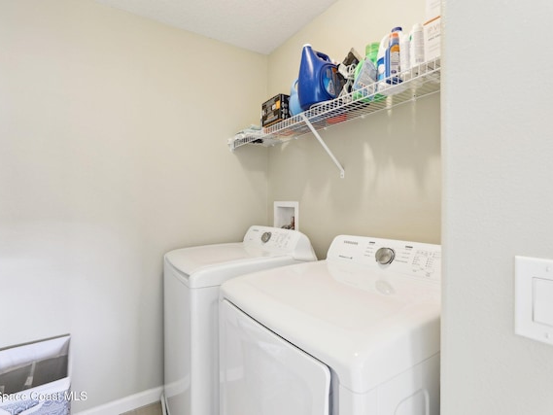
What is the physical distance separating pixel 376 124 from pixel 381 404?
1248 mm

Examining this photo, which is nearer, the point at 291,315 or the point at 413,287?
the point at 291,315

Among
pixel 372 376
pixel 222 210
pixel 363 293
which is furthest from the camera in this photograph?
pixel 222 210

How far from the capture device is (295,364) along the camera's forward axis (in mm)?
678

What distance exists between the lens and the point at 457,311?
0.54 m

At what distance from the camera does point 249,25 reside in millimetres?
1901

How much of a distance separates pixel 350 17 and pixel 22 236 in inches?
86.5

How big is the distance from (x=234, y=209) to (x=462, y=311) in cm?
176

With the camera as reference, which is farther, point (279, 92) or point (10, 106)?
point (279, 92)

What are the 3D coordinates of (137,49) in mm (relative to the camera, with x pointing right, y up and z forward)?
(-913, 1038, 1777)

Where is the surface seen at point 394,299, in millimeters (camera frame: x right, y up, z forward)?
(362, -285, 868)

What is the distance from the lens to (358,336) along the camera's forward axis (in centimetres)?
64

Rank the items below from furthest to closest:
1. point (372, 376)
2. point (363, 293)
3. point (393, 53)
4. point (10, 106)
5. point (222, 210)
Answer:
point (222, 210) > point (10, 106) > point (393, 53) > point (363, 293) > point (372, 376)

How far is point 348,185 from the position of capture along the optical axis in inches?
64.2

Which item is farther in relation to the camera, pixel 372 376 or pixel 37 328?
pixel 37 328

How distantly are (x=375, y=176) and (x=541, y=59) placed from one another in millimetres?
1049

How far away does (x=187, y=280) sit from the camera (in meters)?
1.27

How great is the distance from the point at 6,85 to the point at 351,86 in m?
1.79

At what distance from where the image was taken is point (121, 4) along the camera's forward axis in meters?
1.68

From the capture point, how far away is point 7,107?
142 cm

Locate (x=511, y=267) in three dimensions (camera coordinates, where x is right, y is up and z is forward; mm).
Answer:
(388, -100, 473)

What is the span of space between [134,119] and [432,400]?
2.00 meters

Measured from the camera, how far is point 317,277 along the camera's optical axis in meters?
1.11
